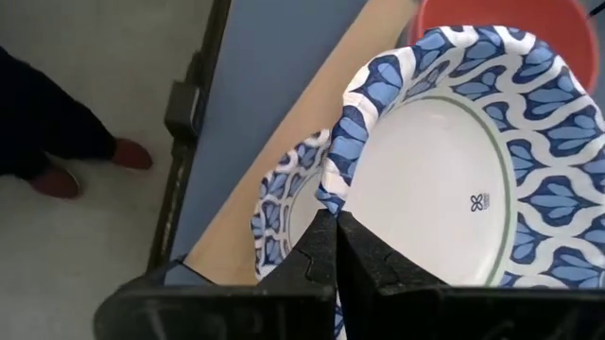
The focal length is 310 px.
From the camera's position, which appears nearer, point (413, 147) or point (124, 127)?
point (413, 147)

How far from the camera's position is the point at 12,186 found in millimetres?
976

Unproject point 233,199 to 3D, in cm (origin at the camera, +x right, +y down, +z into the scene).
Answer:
(-6.9, 2.8, 30.0)

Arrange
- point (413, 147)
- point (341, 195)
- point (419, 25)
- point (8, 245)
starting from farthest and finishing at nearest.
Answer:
1. point (8, 245)
2. point (419, 25)
3. point (413, 147)
4. point (341, 195)

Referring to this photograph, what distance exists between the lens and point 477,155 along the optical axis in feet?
0.565

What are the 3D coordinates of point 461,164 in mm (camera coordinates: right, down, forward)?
(89, -4, 170)

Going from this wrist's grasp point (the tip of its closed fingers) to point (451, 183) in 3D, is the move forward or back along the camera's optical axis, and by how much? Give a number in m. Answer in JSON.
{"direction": "forward", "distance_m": 0.061}

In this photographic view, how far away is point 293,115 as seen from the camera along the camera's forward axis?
1.107 feet

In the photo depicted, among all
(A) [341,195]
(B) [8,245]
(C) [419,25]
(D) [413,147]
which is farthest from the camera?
(B) [8,245]

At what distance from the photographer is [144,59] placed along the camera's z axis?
114.2 cm

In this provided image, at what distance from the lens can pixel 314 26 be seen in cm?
39.9

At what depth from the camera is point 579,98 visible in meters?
0.147

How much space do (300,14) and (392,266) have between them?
0.410 metres

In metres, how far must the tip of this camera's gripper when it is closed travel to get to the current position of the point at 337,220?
0.013

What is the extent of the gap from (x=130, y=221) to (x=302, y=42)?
0.920m

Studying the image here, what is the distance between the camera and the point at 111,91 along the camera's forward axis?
109.2 centimetres

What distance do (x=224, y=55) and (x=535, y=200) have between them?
331 mm

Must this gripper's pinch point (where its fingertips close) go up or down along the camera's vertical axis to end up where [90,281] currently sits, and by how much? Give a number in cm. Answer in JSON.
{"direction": "down", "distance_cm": 33.3}

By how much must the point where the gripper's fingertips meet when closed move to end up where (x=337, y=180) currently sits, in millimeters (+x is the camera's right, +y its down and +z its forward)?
(2, -15, -2)

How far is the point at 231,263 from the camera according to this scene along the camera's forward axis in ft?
0.935

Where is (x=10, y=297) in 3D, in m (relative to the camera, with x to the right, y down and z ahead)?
(-0.885, 0.380, 0.916)

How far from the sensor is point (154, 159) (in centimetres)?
106.8

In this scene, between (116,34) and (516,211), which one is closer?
(516,211)

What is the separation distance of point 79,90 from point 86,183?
340mm

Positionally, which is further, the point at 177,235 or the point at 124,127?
the point at 124,127

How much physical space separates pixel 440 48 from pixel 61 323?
4.066 ft

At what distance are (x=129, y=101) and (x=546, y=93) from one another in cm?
122.8
